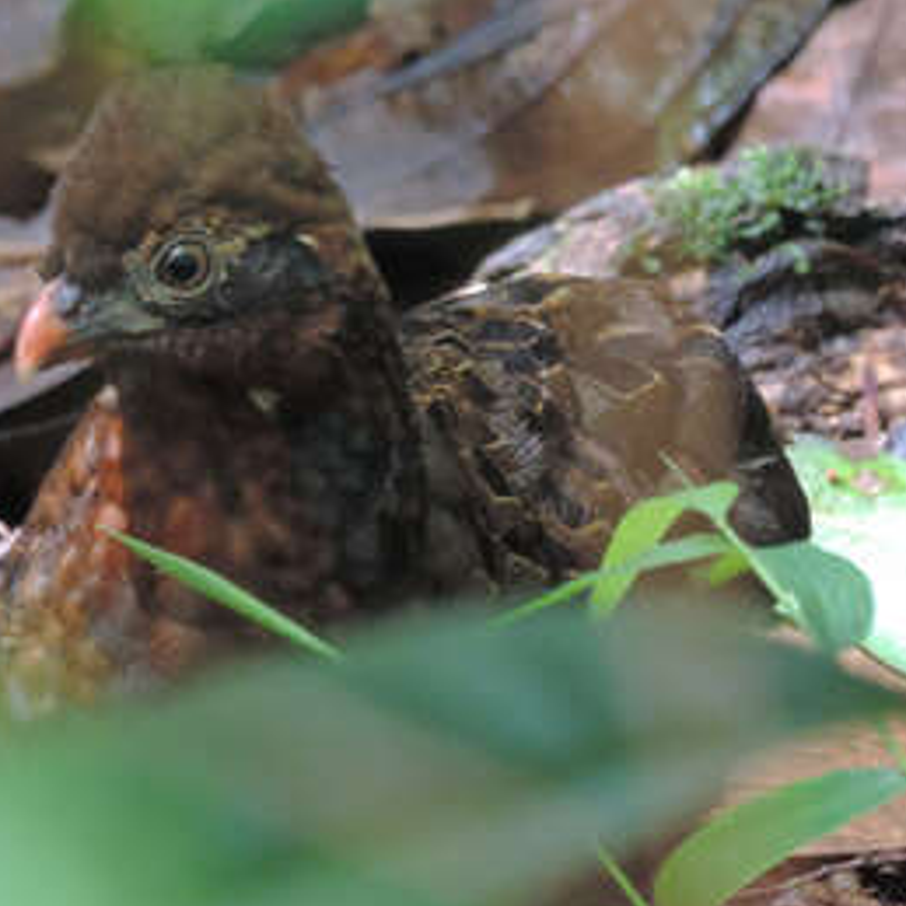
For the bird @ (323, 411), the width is twelve centimetres.
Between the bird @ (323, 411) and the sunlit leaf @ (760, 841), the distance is seventeen centimetres.
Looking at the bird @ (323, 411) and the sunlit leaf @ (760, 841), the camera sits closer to the sunlit leaf.
